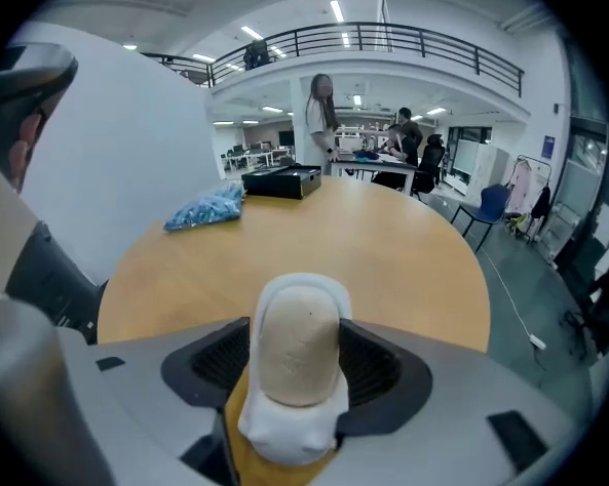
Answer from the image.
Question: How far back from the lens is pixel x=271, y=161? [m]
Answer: Roughly 5.097 meters.

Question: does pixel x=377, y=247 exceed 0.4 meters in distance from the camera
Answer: No

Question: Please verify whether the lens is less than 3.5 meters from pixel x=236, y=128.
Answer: No

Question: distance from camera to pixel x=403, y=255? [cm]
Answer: It's roughly 25.6 centimeters from the lens.

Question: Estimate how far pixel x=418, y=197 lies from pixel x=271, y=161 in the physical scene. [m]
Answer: approx 4.774 meters

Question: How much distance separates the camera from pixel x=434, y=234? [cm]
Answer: That's 31.2 centimeters.

